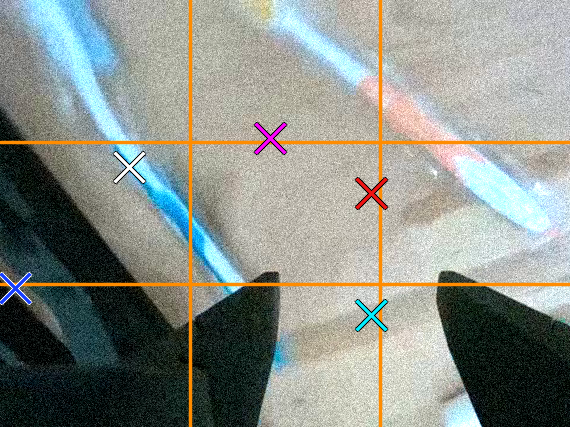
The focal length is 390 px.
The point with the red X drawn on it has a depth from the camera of 16.6 cm.
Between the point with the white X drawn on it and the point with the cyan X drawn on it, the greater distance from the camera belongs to the point with the cyan X drawn on it.
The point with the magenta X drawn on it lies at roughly 15.6 cm from the camera.
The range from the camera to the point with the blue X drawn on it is 18.3 cm.
